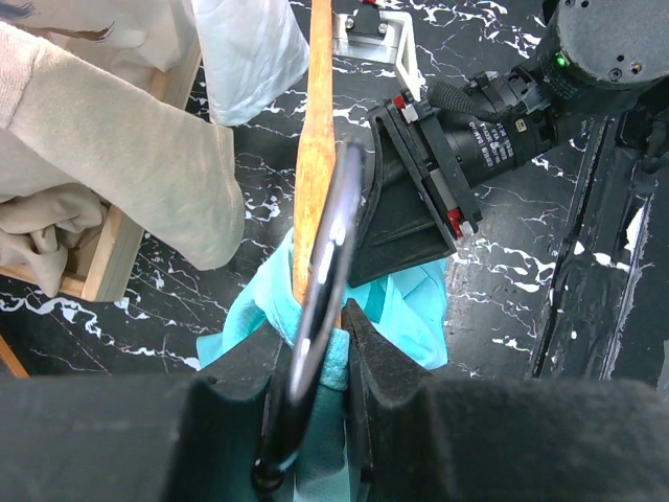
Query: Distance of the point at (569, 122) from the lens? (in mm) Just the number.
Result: 230
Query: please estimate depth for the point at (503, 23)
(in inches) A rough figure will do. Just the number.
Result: 19
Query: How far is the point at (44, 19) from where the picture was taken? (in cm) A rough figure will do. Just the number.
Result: 31
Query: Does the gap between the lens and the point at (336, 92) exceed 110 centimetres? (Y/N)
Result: N
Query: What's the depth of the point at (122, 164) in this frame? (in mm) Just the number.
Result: 193
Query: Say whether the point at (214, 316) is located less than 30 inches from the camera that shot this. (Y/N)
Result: Y
